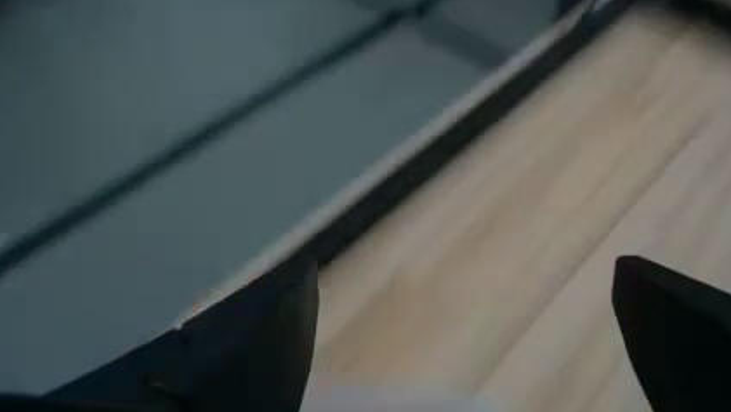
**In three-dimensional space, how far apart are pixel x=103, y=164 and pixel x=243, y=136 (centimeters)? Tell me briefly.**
The vector from pixel x=103, y=164 to pixel x=243, y=136 has a length of 37.9 cm.

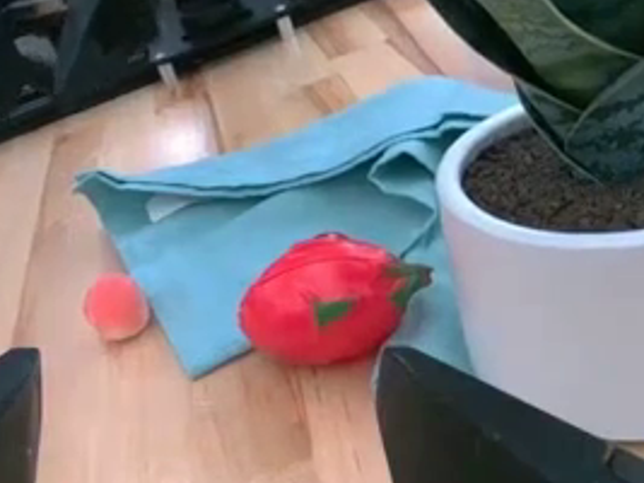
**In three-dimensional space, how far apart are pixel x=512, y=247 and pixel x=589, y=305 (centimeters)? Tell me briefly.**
The vector from pixel x=512, y=247 to pixel x=589, y=305 has a length of 2.5 cm.

